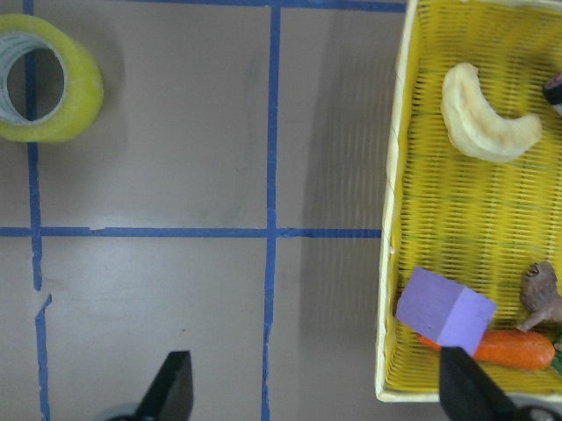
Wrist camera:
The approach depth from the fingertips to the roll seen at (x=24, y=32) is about 21 centimetres.
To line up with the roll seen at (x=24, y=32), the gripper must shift left.
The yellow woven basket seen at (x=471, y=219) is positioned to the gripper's right.
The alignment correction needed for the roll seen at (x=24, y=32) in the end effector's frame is 24 centimetres left and 19 centimetres up.
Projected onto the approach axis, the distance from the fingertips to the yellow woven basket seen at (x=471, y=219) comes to 29 centimetres.
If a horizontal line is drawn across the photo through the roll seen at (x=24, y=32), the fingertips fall below it.
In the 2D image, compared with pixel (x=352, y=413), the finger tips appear higher.
